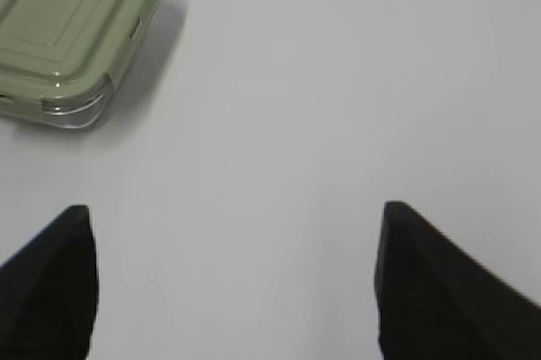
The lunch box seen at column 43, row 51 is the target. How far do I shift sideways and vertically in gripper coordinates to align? Left 4.1 in and down 1.4 in.
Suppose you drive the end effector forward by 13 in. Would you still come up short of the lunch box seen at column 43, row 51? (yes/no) No.
